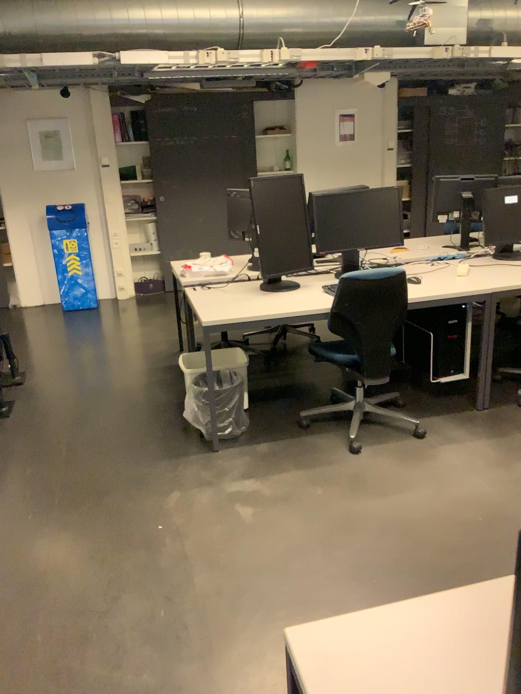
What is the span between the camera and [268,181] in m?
3.26

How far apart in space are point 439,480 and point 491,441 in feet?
1.67

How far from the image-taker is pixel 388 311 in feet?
9.59

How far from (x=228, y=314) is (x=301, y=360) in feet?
4.67

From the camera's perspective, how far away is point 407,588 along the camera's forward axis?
6.71 ft

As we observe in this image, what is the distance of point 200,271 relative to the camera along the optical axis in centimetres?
386

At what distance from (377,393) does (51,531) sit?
2071 mm

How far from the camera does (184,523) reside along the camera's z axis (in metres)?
2.48

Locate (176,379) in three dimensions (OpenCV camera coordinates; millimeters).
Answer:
(-586, 284, 4086)

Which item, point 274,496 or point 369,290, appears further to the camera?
point 369,290

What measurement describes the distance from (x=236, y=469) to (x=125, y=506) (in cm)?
58

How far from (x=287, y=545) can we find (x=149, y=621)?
2.00 feet

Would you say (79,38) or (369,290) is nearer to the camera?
(369,290)

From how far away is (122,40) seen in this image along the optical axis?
442cm

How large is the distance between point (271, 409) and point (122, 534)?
4.41 ft

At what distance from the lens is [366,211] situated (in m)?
3.52

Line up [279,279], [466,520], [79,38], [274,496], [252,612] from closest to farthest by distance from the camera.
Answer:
1. [252,612]
2. [466,520]
3. [274,496]
4. [279,279]
5. [79,38]

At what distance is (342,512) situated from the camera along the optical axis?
250 cm

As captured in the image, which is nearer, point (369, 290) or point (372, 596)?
point (372, 596)

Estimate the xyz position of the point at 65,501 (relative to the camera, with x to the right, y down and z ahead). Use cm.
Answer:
(-90, 75, 268)

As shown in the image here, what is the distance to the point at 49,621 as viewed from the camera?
6.56ft

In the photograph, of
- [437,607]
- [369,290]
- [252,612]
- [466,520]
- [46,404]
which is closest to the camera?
[437,607]

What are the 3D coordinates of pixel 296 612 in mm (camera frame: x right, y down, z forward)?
(123, 923, 1952)
